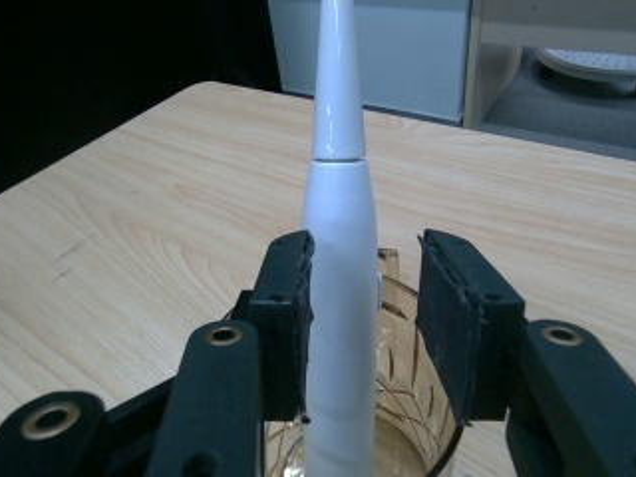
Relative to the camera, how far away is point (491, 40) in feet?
3.895

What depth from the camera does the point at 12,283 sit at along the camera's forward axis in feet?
1.043

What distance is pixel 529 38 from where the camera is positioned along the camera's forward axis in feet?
3.717

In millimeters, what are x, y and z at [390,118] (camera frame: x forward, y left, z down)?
(421, -71, -118)

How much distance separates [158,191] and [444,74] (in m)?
1.159

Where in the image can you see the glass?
(406, 418)

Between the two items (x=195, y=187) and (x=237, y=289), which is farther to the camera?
(x=195, y=187)

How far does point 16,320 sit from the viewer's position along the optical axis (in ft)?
0.947

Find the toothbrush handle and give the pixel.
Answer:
(340, 247)

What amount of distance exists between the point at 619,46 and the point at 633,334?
1126mm

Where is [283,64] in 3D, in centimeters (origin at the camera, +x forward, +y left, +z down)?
(153.2, 12.2, -61.7)

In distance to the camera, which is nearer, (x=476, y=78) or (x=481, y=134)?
(x=481, y=134)

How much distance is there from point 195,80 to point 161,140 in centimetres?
106.0

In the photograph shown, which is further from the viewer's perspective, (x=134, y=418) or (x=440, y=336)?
(x=440, y=336)

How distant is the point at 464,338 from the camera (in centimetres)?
7.5

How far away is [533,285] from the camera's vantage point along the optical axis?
25.2 centimetres

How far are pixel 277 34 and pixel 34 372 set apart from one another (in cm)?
144.1

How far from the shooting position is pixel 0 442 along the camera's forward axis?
52mm

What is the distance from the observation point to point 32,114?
1.039 m
